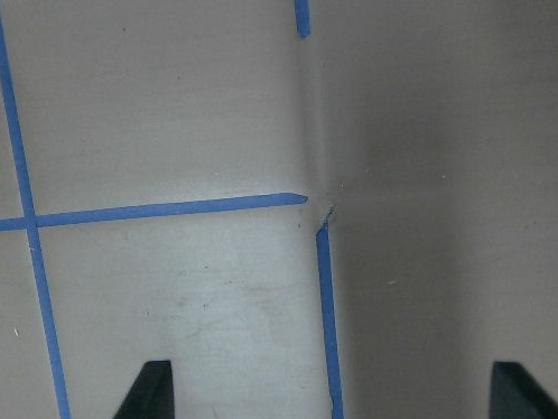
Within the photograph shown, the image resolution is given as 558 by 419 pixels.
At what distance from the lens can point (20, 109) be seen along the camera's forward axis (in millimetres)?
411

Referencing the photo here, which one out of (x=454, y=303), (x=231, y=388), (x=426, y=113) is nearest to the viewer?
(x=426, y=113)

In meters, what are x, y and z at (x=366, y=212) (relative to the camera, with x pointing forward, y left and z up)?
(0.401, -0.067, -0.002)

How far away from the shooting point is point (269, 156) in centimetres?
39.9

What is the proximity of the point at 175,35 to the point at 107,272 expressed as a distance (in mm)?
197

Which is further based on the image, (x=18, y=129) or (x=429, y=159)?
(x=18, y=129)

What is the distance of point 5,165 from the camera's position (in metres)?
0.421

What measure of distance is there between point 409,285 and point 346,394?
106mm

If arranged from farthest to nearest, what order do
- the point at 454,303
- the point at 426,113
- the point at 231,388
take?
1. the point at 231,388
2. the point at 454,303
3. the point at 426,113

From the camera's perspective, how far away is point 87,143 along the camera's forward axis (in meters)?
0.411

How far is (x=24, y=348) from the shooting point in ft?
1.479

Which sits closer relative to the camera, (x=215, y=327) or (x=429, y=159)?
(x=429, y=159)

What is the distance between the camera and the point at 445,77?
1.235 ft

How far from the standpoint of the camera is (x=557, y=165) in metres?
0.381

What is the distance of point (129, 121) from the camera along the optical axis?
40.5 centimetres

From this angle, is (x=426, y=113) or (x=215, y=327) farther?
(x=215, y=327)

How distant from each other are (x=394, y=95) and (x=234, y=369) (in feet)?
0.831

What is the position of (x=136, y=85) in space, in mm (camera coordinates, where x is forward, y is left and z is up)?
(399, 109, 94)

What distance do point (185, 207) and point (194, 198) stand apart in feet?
0.034

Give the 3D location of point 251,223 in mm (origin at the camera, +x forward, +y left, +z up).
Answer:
(411, 21, -11)

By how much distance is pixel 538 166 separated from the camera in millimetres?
382

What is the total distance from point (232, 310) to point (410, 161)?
0.183m

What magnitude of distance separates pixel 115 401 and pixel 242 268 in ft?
0.542
